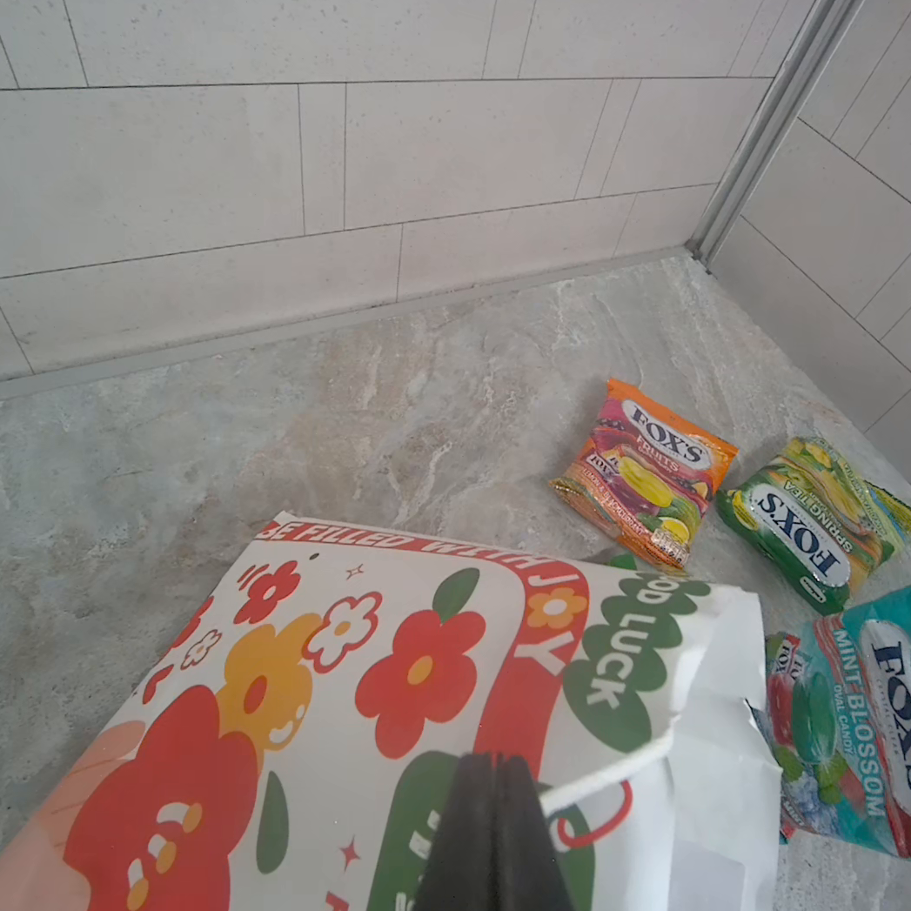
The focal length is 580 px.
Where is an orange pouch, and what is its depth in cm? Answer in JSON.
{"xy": [645, 477], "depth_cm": 53.1}
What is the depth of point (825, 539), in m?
0.529
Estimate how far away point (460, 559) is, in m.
0.218
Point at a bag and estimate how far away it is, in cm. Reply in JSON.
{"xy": [371, 655], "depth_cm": 18.7}
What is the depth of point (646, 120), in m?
0.625
